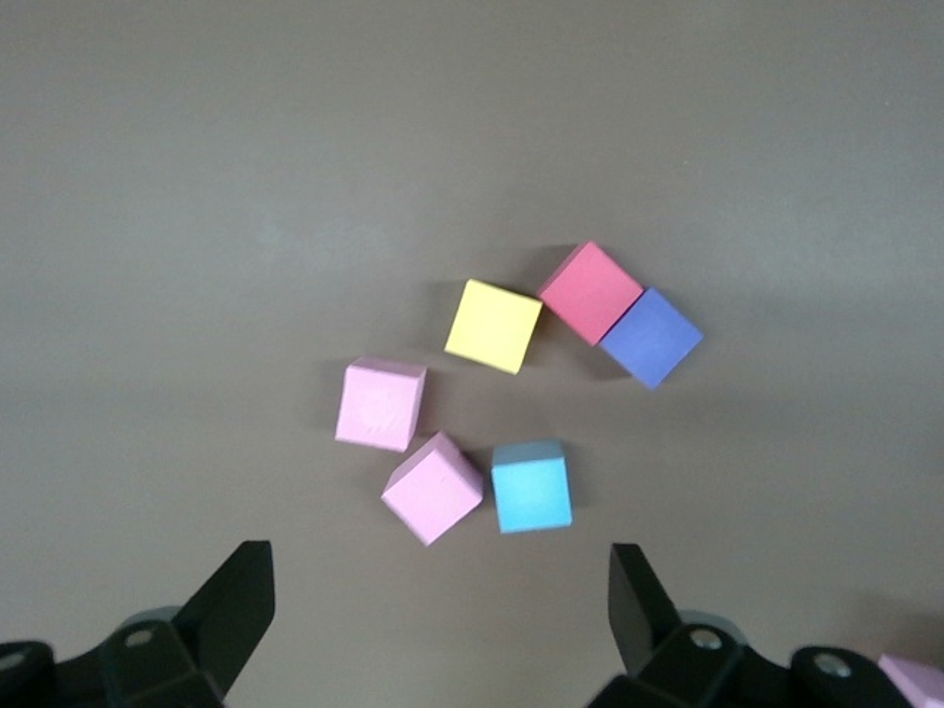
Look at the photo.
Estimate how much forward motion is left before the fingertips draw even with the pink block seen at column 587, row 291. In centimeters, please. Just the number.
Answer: 30.2
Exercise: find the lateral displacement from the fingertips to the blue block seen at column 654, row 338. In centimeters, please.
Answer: right by 15.3
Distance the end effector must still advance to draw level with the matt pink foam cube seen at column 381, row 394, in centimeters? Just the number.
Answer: 31.3
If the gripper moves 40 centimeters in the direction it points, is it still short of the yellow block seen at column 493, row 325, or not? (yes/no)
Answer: No.
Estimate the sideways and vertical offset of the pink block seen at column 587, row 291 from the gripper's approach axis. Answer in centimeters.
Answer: right by 9.8; up by 9.1
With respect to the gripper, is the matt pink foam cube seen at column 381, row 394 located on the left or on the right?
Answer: left
